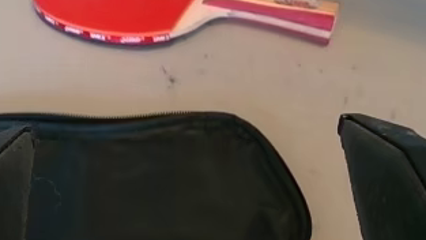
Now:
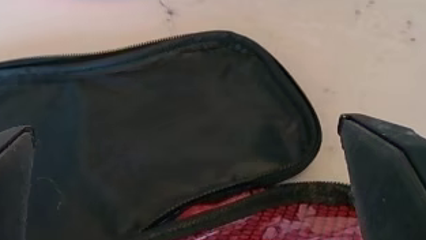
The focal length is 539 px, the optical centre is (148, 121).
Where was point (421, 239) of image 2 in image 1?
on the gripper
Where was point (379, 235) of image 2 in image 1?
on the gripper
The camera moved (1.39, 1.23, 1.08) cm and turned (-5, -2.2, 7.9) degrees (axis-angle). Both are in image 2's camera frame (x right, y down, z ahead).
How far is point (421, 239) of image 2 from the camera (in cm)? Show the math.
Match in image 1: it moves with the camera, so can't triangulate
Estimated depth ≈ 8.6 cm
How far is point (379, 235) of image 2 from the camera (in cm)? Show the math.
Match in image 1: it moves with the camera, so can't triangulate
Estimated depth ≈ 10.1 cm
